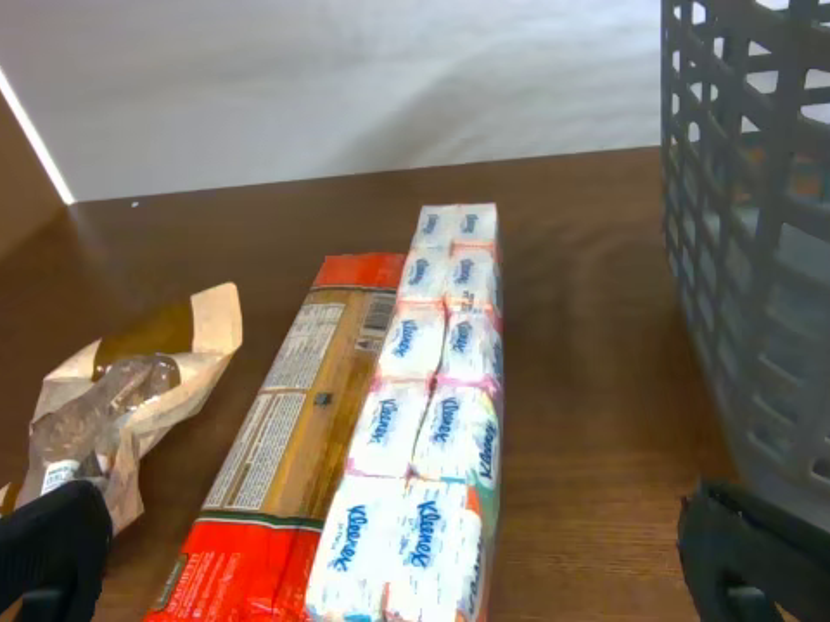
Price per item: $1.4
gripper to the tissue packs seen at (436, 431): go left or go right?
right
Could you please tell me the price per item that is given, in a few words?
$1.4 per item
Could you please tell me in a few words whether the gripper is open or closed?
It is open.
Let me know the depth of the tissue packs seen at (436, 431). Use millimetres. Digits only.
227
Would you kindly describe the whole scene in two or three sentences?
A brown wooden-looking surface holds a multipack of Kleenex tissues next to a long red and brown package with printed labels. To the left is a crumpled paper and clear plastic wrapper, and to the right is a grey plastic basket with a lattice of openings. Dark gripper fingers show at the lower left and right edges, with a pale wall behind.
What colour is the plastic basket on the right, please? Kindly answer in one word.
Grey
